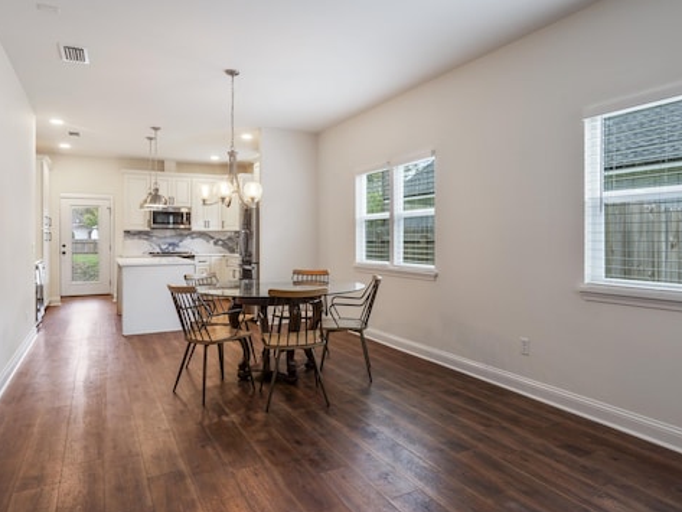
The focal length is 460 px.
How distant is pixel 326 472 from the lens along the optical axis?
237 cm

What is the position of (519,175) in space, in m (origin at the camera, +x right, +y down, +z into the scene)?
(1.39, -0.63, 3.58)

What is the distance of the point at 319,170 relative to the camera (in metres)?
6.60

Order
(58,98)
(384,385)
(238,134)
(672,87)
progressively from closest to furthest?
(672,87), (384,385), (58,98), (238,134)

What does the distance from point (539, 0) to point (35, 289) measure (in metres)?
6.12

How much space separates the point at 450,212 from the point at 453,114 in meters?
0.90

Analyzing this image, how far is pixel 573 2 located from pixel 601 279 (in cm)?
184

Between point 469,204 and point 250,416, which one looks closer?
point 250,416

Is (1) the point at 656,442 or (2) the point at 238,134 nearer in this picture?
(1) the point at 656,442

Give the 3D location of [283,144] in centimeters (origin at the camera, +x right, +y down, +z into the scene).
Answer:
(-81, -157, 644)

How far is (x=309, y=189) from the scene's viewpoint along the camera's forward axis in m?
6.60

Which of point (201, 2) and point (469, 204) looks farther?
point (469, 204)

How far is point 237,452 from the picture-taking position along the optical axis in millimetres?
2599

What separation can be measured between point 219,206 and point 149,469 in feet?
24.4

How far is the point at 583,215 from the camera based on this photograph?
314 centimetres

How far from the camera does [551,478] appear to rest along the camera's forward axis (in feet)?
7.59

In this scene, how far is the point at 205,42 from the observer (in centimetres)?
362

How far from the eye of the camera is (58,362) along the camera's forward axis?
14.6 feet

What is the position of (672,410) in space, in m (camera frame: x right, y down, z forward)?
(1.91, 0.89, 2.67)

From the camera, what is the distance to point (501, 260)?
3.76 meters

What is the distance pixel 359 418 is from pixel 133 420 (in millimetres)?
1501

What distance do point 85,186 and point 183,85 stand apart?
5.25 m

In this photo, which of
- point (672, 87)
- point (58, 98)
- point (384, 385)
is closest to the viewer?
point (672, 87)
